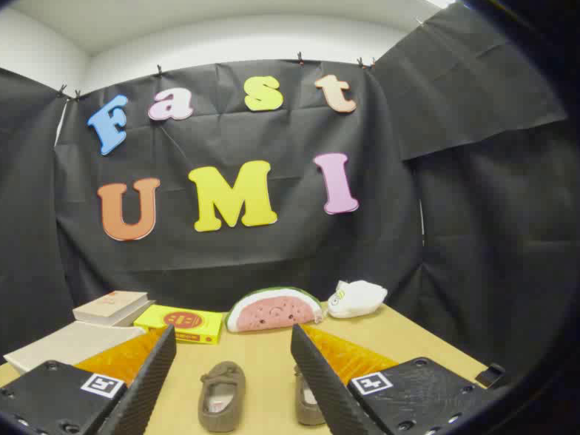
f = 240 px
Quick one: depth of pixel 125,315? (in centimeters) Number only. 56.3
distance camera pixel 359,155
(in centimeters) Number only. 111.4
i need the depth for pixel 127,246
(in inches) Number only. 35.9
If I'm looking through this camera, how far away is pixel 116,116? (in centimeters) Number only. 96.4
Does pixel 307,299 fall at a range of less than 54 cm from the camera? no
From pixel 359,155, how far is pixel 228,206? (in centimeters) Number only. 69.1
